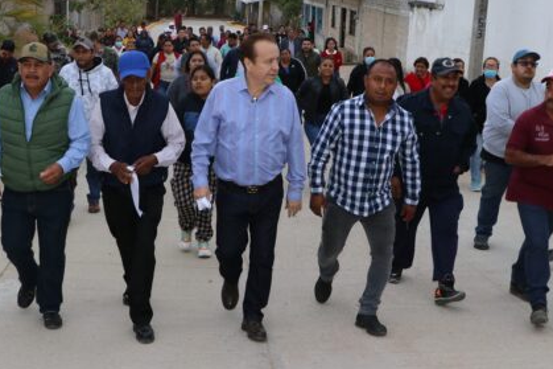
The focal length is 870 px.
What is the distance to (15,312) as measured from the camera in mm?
5652

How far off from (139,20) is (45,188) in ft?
129

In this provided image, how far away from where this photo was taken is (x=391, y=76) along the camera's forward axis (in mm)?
5202

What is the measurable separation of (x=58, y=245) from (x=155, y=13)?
62909 millimetres

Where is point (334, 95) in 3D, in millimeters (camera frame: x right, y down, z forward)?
(625, -953, 9465)

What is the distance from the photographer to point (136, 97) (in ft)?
16.7

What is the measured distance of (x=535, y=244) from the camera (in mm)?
5687

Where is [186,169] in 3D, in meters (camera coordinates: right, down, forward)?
(-0.73, -0.12, 7.03)

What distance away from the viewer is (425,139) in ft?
19.6

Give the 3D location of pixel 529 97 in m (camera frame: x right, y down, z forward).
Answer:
(2.06, -0.71, 7.20)

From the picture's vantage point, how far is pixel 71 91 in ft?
17.0

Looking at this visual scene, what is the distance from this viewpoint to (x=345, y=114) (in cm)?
530

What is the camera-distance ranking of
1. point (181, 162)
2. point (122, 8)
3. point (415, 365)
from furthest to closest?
point (122, 8) → point (181, 162) → point (415, 365)

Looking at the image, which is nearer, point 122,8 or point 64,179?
point 64,179

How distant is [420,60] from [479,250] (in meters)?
3.84

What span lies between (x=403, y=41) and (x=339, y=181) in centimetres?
2240

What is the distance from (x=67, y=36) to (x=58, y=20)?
14.8 ft

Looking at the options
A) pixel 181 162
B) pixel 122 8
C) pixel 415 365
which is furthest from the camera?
pixel 122 8

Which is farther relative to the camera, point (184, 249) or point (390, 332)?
point (184, 249)

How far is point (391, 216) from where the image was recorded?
5461mm

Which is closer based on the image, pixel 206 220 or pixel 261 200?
pixel 261 200

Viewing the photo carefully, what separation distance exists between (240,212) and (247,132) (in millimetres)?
473

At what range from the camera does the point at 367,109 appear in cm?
533
